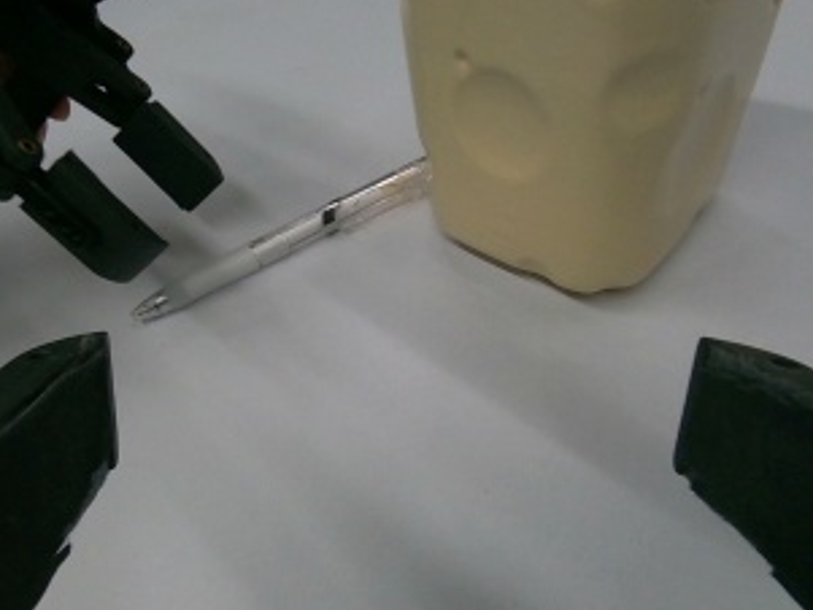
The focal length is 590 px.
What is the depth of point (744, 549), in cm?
13.3
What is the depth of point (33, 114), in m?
0.22
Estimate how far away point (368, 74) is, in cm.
32.1
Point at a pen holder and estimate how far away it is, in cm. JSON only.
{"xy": [584, 117], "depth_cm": 14.1}
